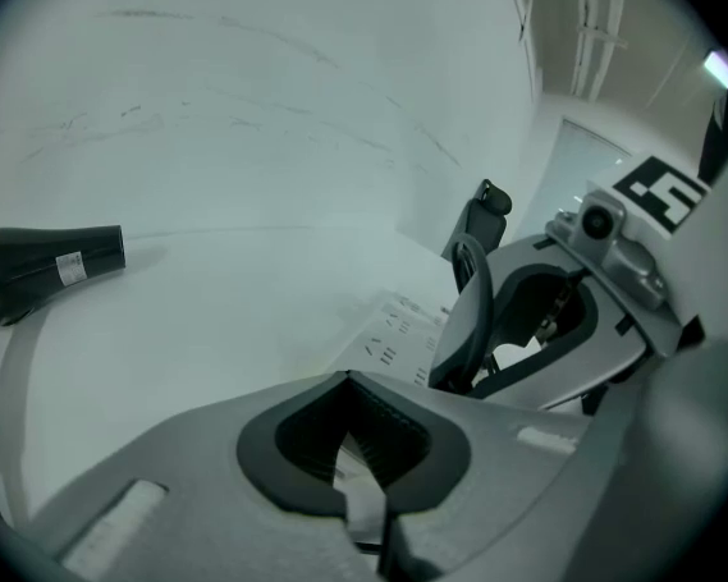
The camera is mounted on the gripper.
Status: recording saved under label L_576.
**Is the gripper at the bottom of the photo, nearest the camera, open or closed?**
It looks closed, with its fingertips meeting.

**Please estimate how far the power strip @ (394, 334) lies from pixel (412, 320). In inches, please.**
~1.4in

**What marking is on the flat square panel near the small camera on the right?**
It has a blocky black and white marker pattern.

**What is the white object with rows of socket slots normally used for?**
It is used to plug in several electrical devices at once.

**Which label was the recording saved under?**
L_576

